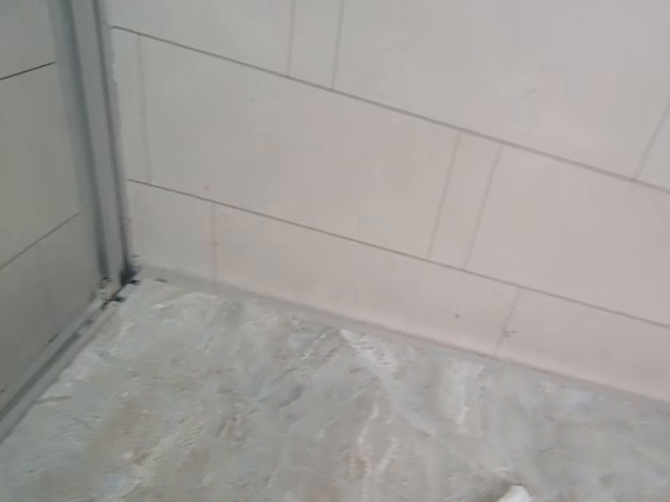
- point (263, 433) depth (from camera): 0.42 metres
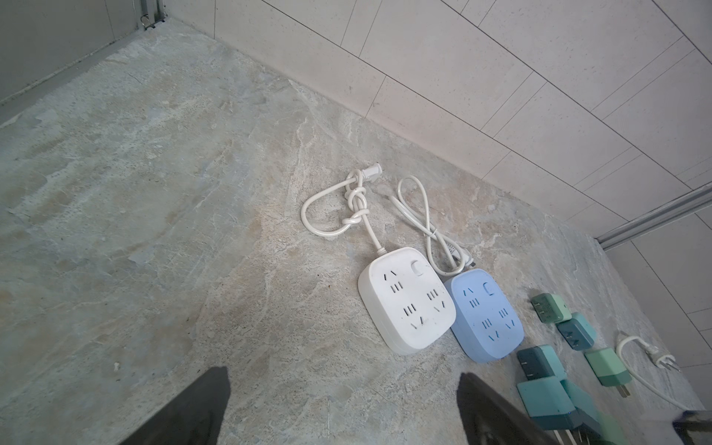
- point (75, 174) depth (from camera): 0.22 metres
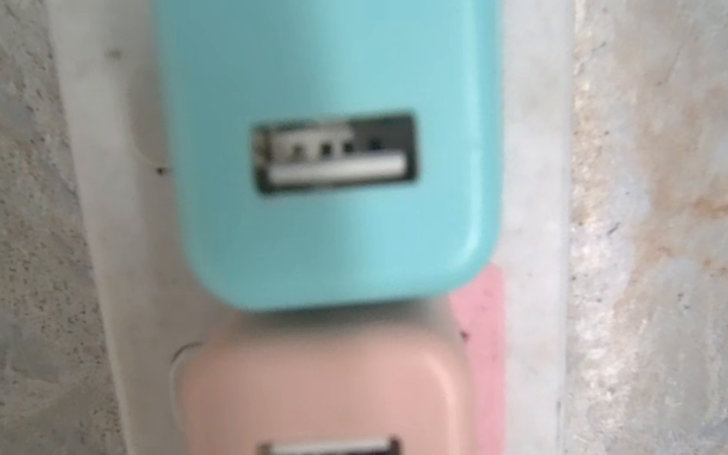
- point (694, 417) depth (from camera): 0.13 metres
